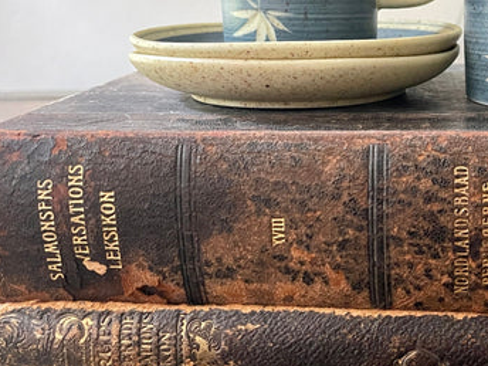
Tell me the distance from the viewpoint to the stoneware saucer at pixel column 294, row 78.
About 39.9 cm.
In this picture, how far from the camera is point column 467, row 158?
About 36.8 cm.
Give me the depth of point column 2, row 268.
About 38.5 cm.
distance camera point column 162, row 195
About 37.7 cm.
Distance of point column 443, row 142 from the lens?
About 37.0 cm.
